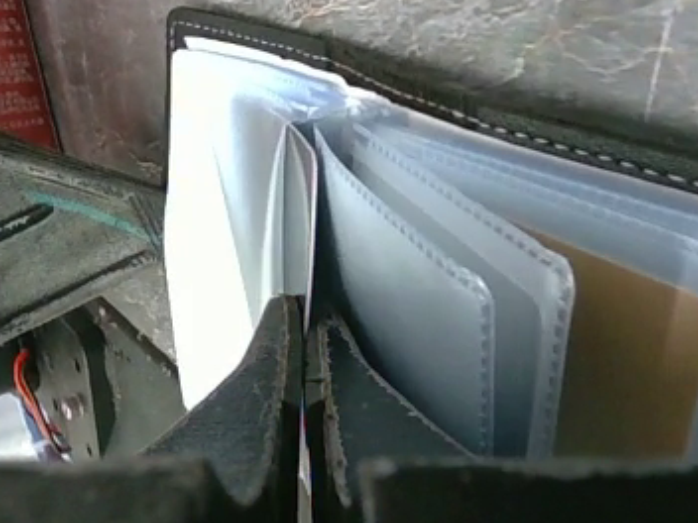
<question>Tell me the distance from the viewpoint to the orange-gold card located at (637, 369). Measure in centimeters. Round it. Use a full sentence.</question>
<answer>The camera sees the orange-gold card located at (637, 369) at a depth of 10cm.</answer>
<question>depth of the pale leaf located at (240, 226)
Measure in centimeters. Round it. Use a full sentence.</question>
<answer>Measured from the camera, the pale leaf located at (240, 226) is 16cm away.</answer>
<question>The point at (260, 268) nearer to the lens than the point at (403, 353)? (yes/no)</question>
<answer>no</answer>
